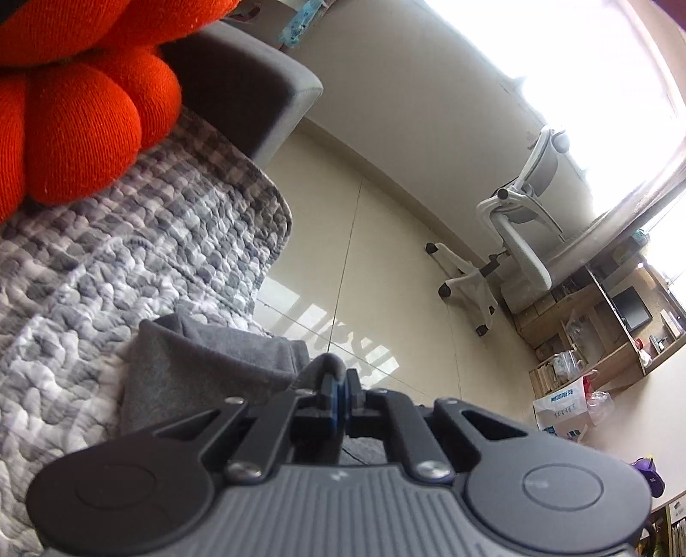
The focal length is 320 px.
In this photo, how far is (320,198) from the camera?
51.53 inches

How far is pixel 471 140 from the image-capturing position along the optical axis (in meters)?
1.567

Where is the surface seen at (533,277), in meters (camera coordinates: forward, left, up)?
(1.317, -0.922, 0.117)

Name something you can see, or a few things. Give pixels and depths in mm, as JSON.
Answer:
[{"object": "white office chair", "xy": [515, 240], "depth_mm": 1295}, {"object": "sweatshirt", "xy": [206, 364], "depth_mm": 167}]

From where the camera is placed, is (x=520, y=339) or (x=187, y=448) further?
(x=520, y=339)

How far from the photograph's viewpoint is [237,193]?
0.367 metres

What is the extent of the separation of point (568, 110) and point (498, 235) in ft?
3.583

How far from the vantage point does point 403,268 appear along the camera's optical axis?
139.9cm

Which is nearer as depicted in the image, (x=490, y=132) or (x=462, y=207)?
(x=490, y=132)

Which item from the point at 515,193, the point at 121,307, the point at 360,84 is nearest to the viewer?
the point at 121,307

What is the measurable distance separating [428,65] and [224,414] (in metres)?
1.878

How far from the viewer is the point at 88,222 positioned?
0.195m

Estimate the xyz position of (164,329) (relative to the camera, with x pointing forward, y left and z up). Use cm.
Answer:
(16.9, 10.2, -1.6)

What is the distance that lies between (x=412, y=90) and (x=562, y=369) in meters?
1.803

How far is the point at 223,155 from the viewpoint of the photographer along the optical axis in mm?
345

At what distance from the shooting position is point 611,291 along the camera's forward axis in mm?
1707

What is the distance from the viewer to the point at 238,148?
1.144 ft

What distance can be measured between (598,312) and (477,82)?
1.699 m
